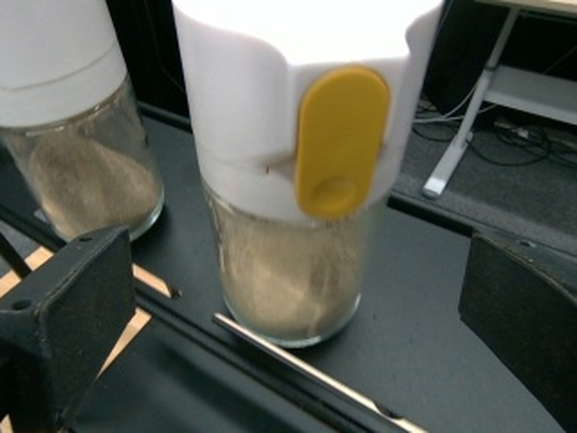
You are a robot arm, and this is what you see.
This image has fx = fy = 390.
Could you estimate how far the smooth white plastic lid @ (278, 82) is from the camera? (in metres) Use a full sentence.

In camera coordinates, the smooth white plastic lid @ (278, 82) has a depth of 0.076 meters.

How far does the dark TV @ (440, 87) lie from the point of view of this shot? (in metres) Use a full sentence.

I can't see the dark TV here.

